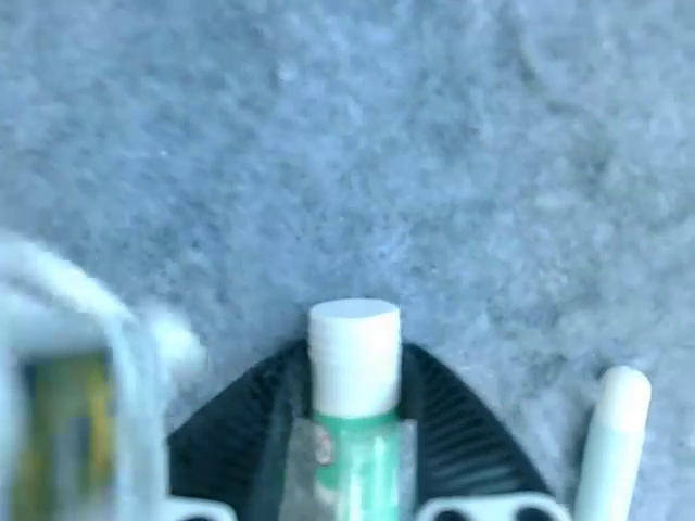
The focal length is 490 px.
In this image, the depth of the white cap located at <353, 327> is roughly 0.102 meters.
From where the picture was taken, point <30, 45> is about 0.101 meters away.
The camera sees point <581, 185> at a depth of 0.116 meters.
